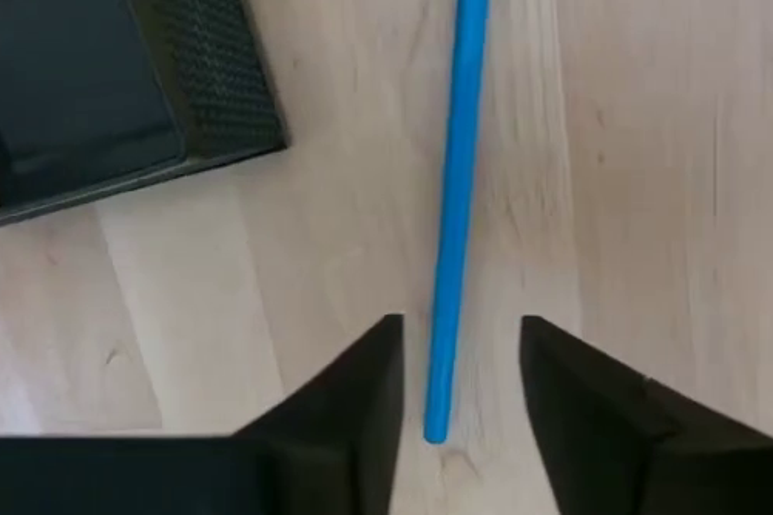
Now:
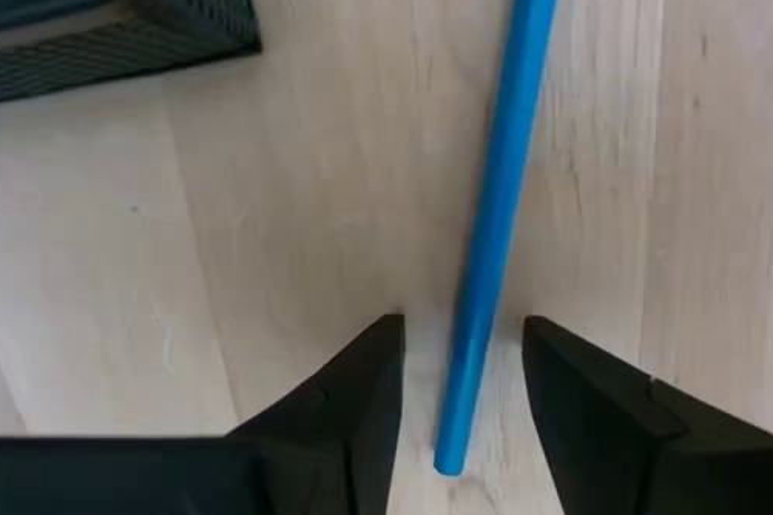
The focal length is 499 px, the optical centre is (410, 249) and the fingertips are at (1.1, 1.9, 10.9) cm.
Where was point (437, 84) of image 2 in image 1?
[402, 160]
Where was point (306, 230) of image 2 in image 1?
[325, 262]
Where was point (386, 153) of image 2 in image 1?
[374, 206]
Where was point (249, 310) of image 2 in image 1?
[292, 319]
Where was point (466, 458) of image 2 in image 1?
[449, 428]
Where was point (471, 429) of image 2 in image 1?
[451, 405]
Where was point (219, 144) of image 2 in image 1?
[267, 207]
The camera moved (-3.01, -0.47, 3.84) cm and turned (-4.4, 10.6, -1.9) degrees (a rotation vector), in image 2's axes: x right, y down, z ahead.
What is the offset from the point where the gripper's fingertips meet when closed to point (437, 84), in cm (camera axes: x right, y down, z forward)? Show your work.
Match in image 1: (402, 160)
Lens distortion: small
Corrected for the turn = (402, 160) rotated by (4.4, -10.6, 1.9) degrees = (311, 116)
Shift in x = 311 - 437 = -126 px
Pixels from centre = 311 - 410 = -99 px
Depth = (focal length · move right - pixels from centre · move ahead) / shift = (499 · (-3.01) - (-99) · 3.84) / (-126) = (-1501.99 - (-380.16)) / (-126) = -1121.83 / (-126) = 8.9 cm
Right of the camera = (x - centre x) · depth / focal length = (437 - 410) · 8.9 / 499 = 0.5 cm
Down from the camera = (y - centre y) · depth / focal length = (84 - 249) · 8.9 / 499 = -2.9 cm
Offset = (right, down, depth) - fingertips = (0.5, -2.9, 8.9) - (1.1, 1.9, 10.9) = (-0.6, -4.8, -2.0) cm
Would the fingertips close on that exact spot? no
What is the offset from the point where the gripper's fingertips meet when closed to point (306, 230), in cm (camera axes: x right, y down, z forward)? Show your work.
Match in image 1: (325, 262)
Lens distortion: small
Corrected for the turn = (325, 262) rotated by (4.4, -10.6, 1.9) degrees = (226, 219)
Shift in x = 226 - 306 = -80 px
Pixels from centre = 226 - 410 = -184 px
Depth = (focal length · move right - pixels from centre · move ahead) / shift = (499 · (-3.01) - (-184) · 3.84) / (-80) = (-1501.99 - (-706.56)) / (-80) = -795.43 / (-80) = 9.9 cm
Right of the camera = (x - centre x) · depth / focal length = (306 - 410) · 9.9 / 499 = -2.1 cm
Down from the camera = (y - centre y) · depth / focal length = (230 - 249) · 9.9 / 499 = -0.4 cm
Offset = (right, down, depth) - fingertips = (-2.1, -0.4, 9.9) - (1.1, 1.9, 10.9) = (-3.2, -2.3, -1.0) cm
Would the fingertips close on that exact spot? no
